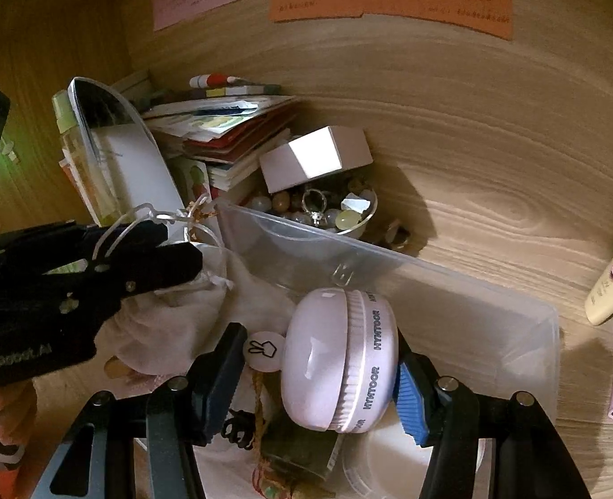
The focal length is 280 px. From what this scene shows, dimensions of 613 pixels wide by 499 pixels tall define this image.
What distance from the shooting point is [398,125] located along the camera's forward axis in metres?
0.215

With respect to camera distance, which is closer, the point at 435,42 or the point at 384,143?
the point at 435,42

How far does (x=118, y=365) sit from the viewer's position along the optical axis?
12.2 cm

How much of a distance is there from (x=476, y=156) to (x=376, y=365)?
8.02 inches

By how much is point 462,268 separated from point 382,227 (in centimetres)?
9.7

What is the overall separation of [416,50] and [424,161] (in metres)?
0.100

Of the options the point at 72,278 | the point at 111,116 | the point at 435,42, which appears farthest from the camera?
the point at 111,116

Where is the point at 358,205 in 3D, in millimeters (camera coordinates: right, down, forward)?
(42, -36, 219)

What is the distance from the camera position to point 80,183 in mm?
214

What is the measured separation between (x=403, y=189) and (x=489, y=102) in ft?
0.393

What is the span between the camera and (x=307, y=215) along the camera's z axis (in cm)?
21.5

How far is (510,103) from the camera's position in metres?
0.151

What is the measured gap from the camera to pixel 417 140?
21.6 cm

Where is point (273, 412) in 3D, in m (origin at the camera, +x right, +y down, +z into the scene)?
(-0.017, 0.084, 0.125)

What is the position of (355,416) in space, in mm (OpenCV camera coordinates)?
(17, 57, 82)

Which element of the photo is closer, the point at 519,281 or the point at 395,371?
the point at 395,371

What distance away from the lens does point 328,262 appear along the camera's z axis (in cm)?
19.0

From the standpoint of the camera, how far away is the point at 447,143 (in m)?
0.203

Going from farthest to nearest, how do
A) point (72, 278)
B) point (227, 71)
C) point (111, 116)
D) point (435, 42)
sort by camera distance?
point (227, 71), point (111, 116), point (435, 42), point (72, 278)

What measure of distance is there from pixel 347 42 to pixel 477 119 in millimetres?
124

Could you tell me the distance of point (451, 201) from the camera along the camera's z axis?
0.768ft

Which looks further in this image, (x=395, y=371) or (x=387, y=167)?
(x=387, y=167)

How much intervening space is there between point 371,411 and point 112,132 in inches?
11.83
